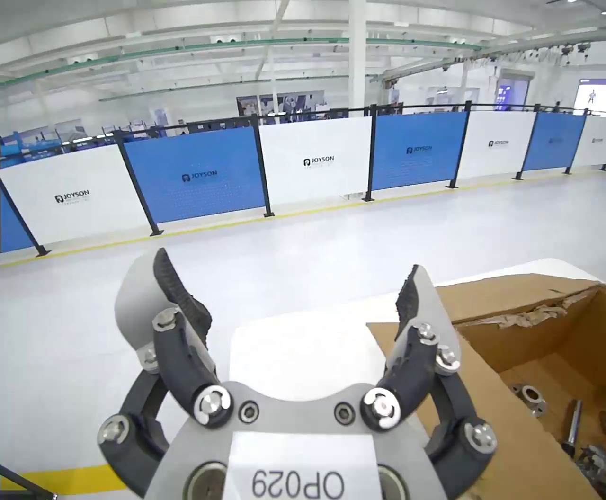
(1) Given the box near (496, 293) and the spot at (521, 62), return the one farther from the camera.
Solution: The spot at (521, 62)
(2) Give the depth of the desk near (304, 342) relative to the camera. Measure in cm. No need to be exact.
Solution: Roughly 47 centimetres
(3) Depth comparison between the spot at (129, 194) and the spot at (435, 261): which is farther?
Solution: The spot at (129, 194)
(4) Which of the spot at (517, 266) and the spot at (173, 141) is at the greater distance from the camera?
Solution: The spot at (173, 141)
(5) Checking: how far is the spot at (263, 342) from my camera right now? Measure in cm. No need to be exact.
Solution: Roughly 48 centimetres
